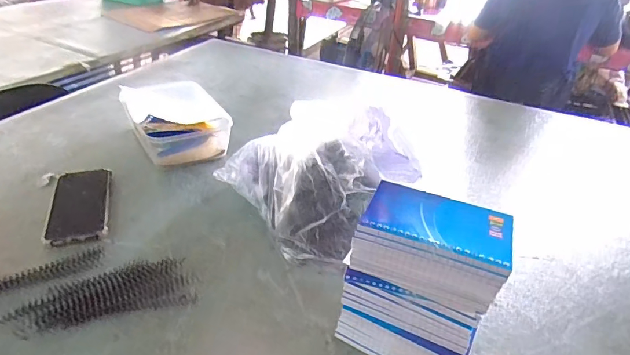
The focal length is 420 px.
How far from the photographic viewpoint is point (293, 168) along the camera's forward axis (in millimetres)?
660

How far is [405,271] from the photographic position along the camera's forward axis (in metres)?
0.39

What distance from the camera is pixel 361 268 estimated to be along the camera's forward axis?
410 mm

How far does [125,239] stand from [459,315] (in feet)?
1.47

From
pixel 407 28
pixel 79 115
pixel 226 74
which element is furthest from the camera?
pixel 407 28

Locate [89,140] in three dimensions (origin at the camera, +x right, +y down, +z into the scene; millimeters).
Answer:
(-449, -73, 843)

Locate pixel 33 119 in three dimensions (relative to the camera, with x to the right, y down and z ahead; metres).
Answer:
(-0.587, -0.120, 0.882)

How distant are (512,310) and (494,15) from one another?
57.35 inches

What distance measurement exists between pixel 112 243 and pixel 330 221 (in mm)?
302

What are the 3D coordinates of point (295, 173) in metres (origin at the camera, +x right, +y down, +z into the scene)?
(-0.030, -0.006, 0.632)

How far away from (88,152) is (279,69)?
60.0cm

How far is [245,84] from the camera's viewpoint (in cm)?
113.3

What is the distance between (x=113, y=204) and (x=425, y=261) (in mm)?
504

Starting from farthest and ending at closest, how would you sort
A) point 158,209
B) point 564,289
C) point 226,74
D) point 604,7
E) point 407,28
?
point 407,28 > point 604,7 > point 226,74 > point 158,209 > point 564,289

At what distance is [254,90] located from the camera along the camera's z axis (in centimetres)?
112.6

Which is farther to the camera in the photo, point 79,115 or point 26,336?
point 79,115

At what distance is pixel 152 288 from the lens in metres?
0.52

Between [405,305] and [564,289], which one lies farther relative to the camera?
[564,289]

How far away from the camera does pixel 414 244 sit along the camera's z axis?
366mm

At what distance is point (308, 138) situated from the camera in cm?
69.1

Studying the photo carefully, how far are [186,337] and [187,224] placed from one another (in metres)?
0.20

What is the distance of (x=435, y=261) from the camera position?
36.1cm

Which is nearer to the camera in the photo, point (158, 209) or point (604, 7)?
point (158, 209)
